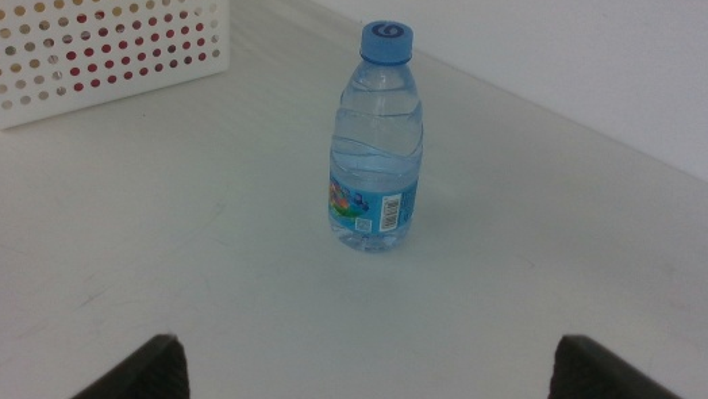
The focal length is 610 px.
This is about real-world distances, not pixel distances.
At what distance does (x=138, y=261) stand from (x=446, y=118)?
0.327 metres

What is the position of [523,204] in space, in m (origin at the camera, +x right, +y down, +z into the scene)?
(0.140, 0.005, 0.509)

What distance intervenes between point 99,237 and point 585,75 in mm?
462

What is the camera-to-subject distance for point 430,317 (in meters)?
0.415

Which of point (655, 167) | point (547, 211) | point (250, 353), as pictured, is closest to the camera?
point (250, 353)

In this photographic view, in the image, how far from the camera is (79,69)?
556 mm

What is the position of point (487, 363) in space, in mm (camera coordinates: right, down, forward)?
(84, 103, 388)

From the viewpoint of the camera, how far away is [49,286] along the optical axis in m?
0.422

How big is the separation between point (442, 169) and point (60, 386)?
0.342 metres

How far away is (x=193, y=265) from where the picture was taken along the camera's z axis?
443 millimetres

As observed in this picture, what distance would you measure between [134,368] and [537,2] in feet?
1.939

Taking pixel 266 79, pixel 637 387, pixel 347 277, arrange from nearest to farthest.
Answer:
pixel 637 387 → pixel 347 277 → pixel 266 79

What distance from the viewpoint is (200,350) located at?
386 millimetres

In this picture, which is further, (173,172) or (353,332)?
(173,172)

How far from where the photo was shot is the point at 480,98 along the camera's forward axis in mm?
646

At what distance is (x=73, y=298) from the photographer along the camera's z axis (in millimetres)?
415

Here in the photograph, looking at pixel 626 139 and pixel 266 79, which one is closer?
pixel 626 139

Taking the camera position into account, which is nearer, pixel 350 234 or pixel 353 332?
pixel 353 332

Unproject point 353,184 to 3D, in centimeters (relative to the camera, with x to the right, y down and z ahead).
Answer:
(0.0, -1.0, 41.0)

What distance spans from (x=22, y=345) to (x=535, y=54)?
520 millimetres

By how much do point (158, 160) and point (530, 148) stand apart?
1.111ft

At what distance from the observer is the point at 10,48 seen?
0.506 m

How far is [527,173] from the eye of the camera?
544 millimetres
